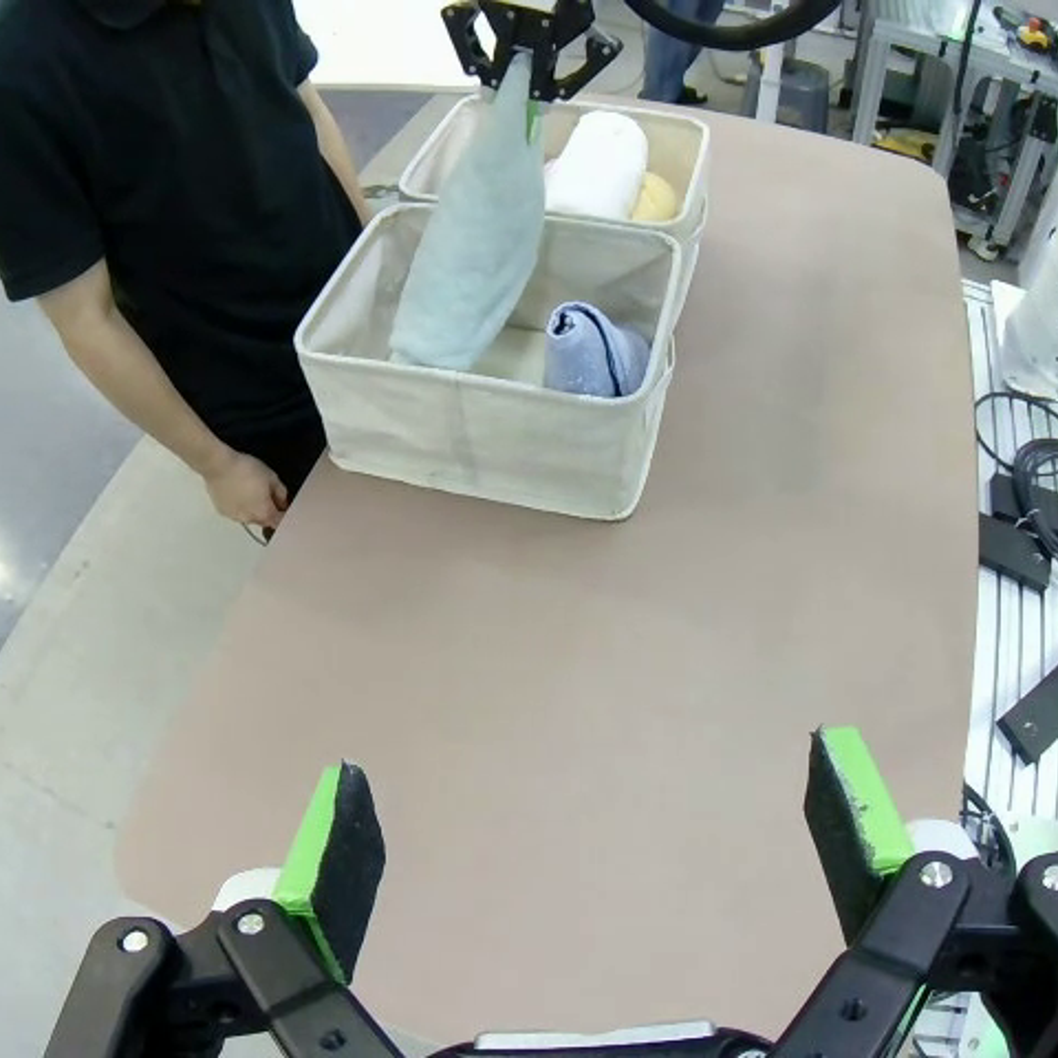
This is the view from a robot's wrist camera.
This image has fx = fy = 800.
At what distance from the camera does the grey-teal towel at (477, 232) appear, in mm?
around 553 millimeters
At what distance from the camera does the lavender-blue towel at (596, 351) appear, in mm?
around 547 millimeters
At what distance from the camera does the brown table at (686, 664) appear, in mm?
around 591 millimeters
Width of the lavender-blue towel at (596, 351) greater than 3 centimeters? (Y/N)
Y
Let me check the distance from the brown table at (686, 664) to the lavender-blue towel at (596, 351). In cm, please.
around 24.2 centimeters
